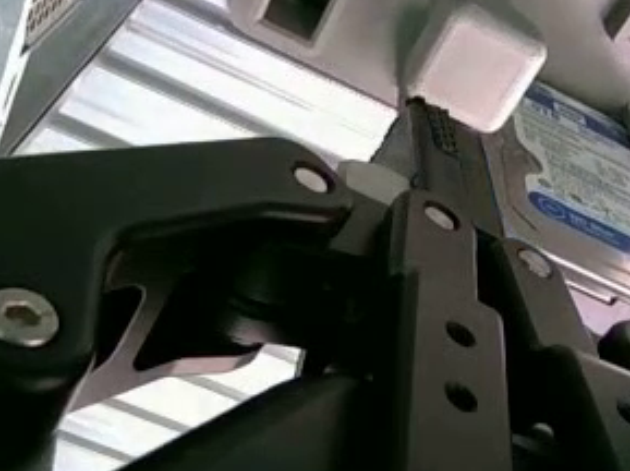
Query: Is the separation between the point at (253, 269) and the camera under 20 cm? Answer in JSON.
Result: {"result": true}
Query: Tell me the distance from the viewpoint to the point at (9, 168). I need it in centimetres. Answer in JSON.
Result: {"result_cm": 9.3}
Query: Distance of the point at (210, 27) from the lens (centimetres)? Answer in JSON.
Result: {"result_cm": 37.1}
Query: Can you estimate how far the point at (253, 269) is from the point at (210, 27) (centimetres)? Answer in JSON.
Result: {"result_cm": 28.0}
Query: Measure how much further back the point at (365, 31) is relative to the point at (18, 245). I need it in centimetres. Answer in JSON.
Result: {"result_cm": 27.7}
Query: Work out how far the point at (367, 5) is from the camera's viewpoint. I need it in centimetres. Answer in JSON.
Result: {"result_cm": 35.3}
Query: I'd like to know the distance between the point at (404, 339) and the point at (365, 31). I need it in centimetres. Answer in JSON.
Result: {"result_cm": 28.7}
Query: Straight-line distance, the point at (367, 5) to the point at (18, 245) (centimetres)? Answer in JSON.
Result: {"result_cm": 29.1}
